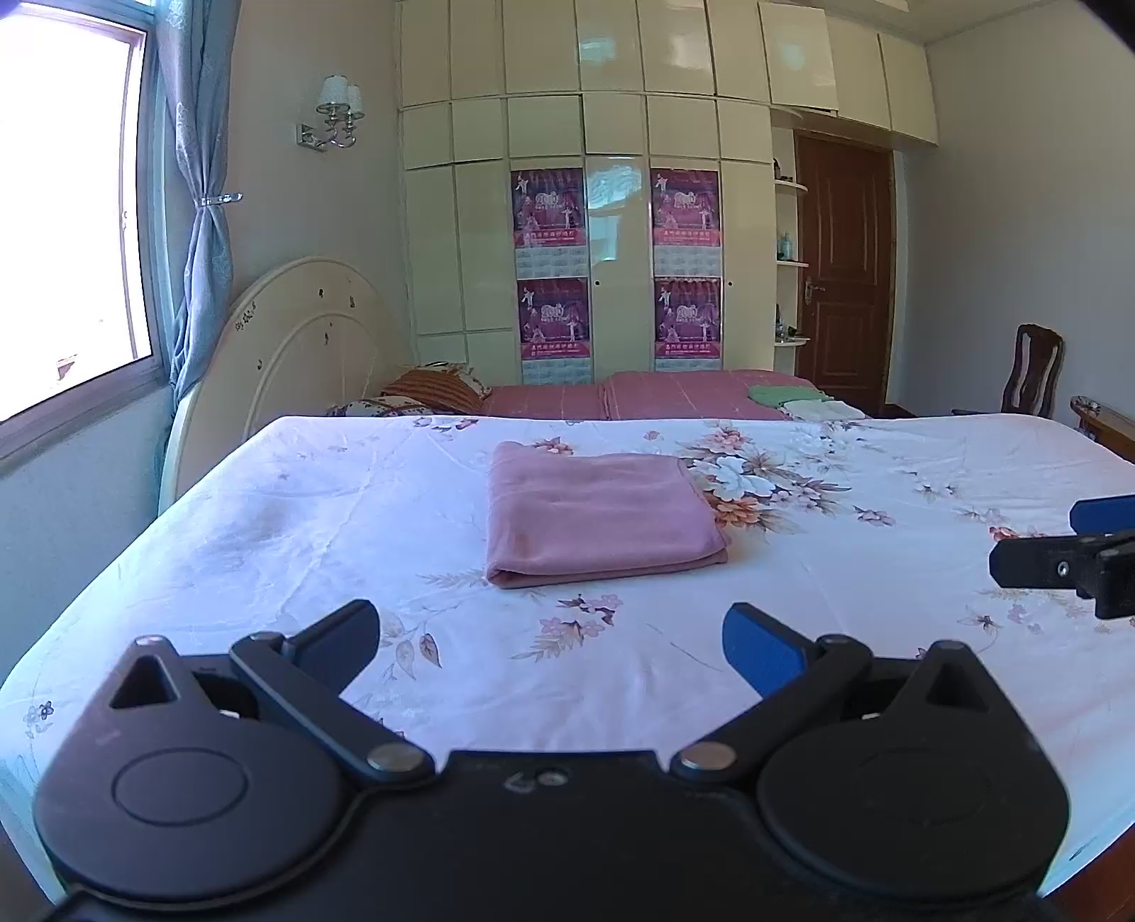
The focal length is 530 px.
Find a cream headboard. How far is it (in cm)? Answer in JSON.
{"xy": [299, 346], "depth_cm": 137.0}
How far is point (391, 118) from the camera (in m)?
2.063
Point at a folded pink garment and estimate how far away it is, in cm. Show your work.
Location: (596, 518)
Edge pixels: (488, 515), (715, 515)
Span in pixels = 715 - 488 = 227 px
Real span ~ 23.1 cm
Distance = focal length * real span / span in pixels = 530 * 23.1 / 227 = 53.9 cm
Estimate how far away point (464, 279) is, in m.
2.545
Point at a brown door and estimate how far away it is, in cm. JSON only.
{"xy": [843, 269], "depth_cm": 286.8}
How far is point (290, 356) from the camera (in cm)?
131.9
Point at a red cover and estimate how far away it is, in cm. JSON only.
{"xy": [638, 396], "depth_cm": 193.3}
